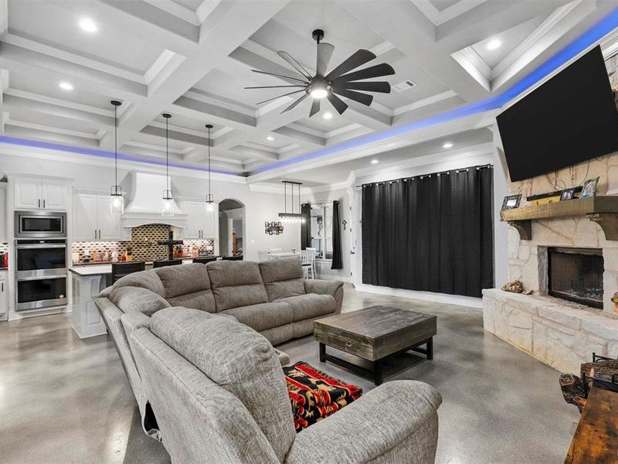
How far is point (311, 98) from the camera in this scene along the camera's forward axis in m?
4.21

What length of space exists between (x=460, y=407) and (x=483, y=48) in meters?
3.39

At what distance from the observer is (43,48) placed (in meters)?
3.18

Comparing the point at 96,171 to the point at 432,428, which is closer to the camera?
the point at 432,428

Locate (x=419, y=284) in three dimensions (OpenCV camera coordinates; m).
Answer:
(2.09, 0.99, 6.45)

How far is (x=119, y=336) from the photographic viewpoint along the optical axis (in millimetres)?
2064

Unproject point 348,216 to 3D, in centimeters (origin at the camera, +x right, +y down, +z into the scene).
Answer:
(104, -41, 892)

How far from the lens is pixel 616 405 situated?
1328 millimetres

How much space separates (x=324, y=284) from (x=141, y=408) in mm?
3069

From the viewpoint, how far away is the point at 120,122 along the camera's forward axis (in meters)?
5.00

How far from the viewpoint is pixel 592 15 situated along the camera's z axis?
2725mm

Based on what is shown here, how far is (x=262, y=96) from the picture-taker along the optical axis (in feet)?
14.6

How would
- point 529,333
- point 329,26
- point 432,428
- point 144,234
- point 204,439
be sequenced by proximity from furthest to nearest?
1. point 144,234
2. point 529,333
3. point 329,26
4. point 432,428
5. point 204,439

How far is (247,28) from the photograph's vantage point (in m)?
2.71

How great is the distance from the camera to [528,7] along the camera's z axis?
2571 mm

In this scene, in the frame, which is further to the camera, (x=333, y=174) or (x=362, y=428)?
(x=333, y=174)

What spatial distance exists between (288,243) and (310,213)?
1107 mm

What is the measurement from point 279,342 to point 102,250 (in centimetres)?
448

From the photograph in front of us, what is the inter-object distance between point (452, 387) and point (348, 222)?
6299mm

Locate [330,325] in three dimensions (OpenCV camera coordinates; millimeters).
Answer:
(201, 898, 3242)

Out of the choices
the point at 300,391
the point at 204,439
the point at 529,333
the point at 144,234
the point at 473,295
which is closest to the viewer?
the point at 204,439

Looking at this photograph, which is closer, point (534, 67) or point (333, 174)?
point (534, 67)

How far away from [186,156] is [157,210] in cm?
138
